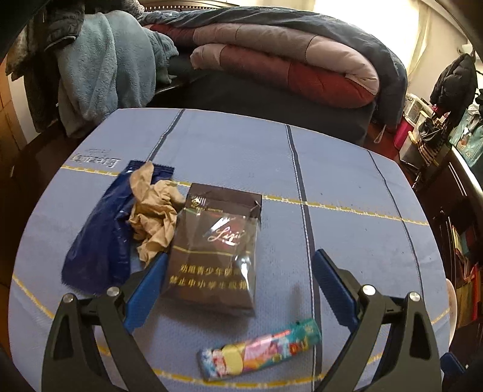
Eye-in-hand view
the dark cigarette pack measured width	2.0 inches
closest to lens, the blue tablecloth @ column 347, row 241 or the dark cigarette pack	The dark cigarette pack
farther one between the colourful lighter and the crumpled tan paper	The crumpled tan paper
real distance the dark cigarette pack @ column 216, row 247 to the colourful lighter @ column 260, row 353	2.8 inches
